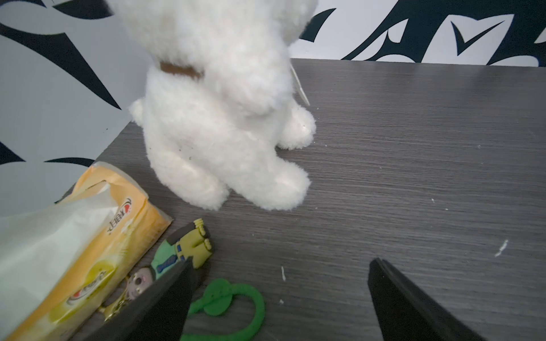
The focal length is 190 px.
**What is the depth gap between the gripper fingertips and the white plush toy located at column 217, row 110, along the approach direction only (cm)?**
6.3cm

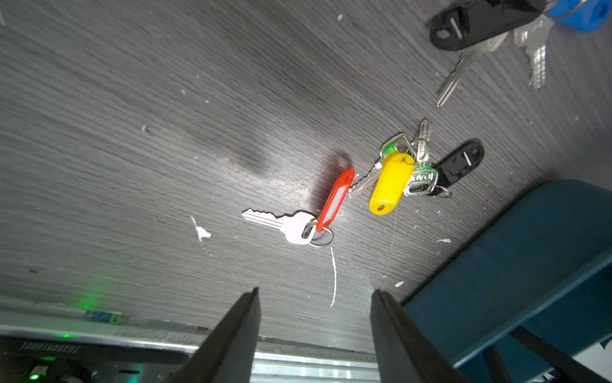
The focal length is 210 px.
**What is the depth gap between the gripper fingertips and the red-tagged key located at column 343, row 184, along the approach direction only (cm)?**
6.1cm

